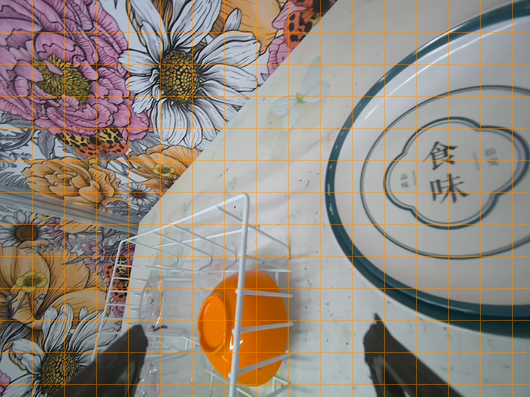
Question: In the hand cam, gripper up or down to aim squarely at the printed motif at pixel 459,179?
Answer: up

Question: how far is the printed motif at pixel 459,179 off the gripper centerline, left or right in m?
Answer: right: 0.144 meters

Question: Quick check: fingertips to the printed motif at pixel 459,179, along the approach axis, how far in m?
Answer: 0.083 meters

